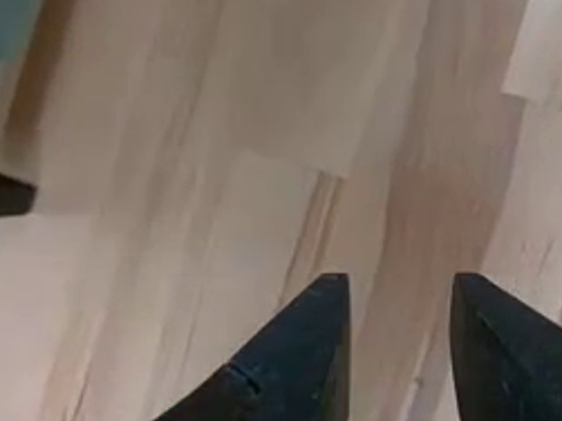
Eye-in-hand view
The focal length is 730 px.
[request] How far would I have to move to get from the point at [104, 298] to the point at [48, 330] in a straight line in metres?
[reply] It's about 0.026 meters.
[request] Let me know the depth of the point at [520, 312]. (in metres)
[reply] Its depth is about 0.087 meters.
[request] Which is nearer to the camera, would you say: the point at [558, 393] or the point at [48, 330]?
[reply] The point at [558, 393] is nearer the lens.
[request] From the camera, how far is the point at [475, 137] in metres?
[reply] That's 0.262 meters.
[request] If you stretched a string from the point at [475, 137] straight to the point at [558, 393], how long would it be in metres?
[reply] ~0.205 meters
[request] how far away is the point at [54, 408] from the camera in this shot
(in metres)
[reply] 0.291 meters.
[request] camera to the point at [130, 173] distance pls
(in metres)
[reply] I'd estimate 0.284 meters.
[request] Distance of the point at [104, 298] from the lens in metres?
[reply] 0.287 meters or so.
